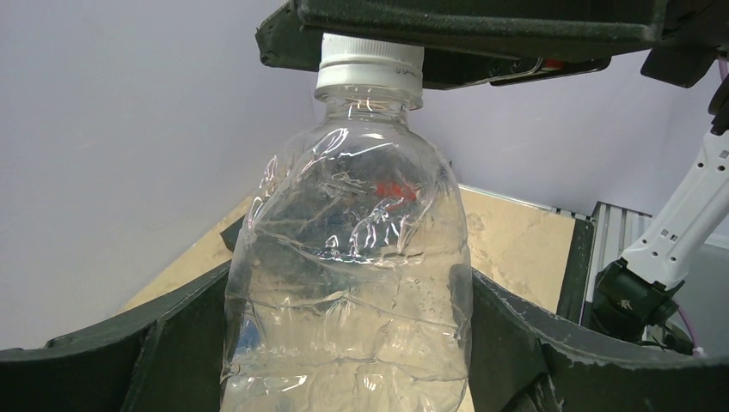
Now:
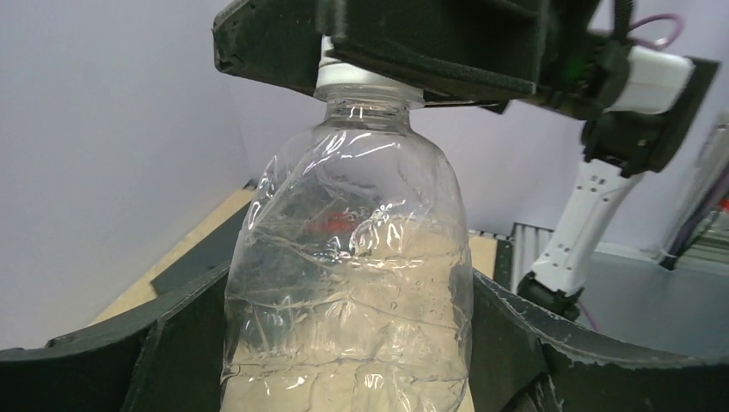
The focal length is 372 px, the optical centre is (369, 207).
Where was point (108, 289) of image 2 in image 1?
[185, 236]
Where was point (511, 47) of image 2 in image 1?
moved
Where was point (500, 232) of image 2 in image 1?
[580, 210]
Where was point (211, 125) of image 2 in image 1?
[283, 83]
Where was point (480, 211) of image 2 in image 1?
[557, 187]
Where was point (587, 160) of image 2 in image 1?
[717, 131]
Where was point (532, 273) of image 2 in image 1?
[623, 261]
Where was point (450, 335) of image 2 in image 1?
moved
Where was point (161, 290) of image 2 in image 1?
[231, 241]
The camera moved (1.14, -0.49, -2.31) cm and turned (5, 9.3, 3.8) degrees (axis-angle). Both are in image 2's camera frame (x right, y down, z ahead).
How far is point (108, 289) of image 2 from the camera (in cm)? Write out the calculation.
In image 1: (185, 236)
Lens distortion: small
Corrected for the turn = (185, 236) rotated by (-5, -9.3, -3.8) degrees = (103, 290)
Shift in x = 103 - 108 = -5 px, too small to triangulate
Depth by eye: about 71.5 cm
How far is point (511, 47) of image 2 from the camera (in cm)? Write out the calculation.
In image 1: it moved, so can't triangulate
Depth by eye: about 10.5 cm
